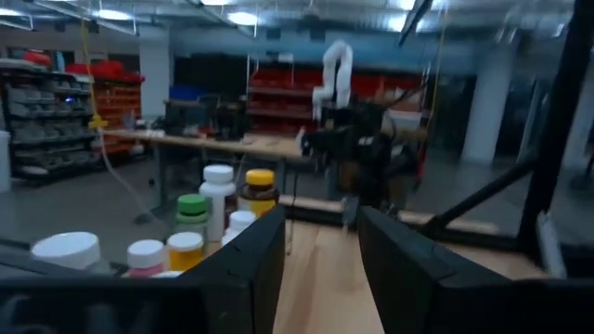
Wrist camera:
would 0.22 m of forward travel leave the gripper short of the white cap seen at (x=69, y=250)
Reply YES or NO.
NO
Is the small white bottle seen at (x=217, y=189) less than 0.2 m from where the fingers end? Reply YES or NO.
NO
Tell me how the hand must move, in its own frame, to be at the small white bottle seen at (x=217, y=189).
0.154 m to the left, 0.157 m down and 0.386 m forward
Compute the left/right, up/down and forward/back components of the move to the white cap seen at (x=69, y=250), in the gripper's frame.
0.218 m to the left, 0.104 m down and 0.130 m forward
